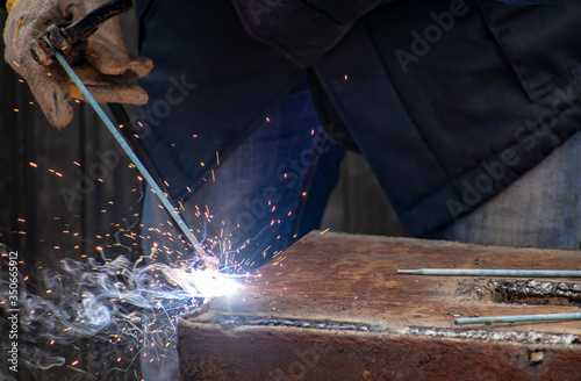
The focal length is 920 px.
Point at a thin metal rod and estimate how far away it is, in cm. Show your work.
Pixel: (130, 156)
Endpoints: (44, 37), (209, 265)
Size in pixels = √((209 - 44)² + (265 - 37)²) = 281 px
True size ≈ 30.0 cm
Depth = focal length · true size / size in pixels = 920 · 30.0 / 281 = 98.2 cm
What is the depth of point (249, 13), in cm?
105.6
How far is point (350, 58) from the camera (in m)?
1.14
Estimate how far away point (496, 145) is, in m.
1.10
